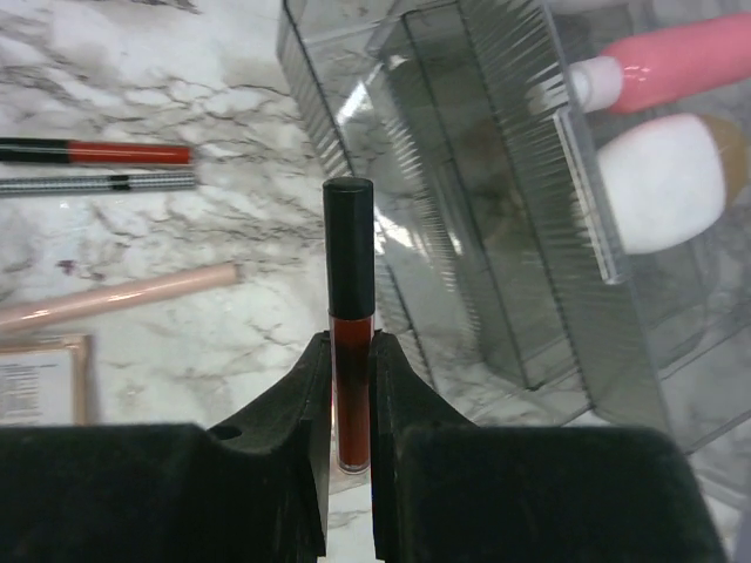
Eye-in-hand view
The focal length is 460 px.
Compute the depth of the red gloss tube near 347,196 in camera coordinates. In cm, please. No need to be exact. Don't use digits.
=> Twelve centimetres
So how far is the slim pale pink tube near 59,310 from the red gloss tube near 347,196 (cm)? No need to be exact. Don't use digits.
=> Twenty-three centimetres
In this image, is the red gloss tube near 347,196 narrower than 3 centimetres? Write 1 for yes and 0 for no.
=> 1
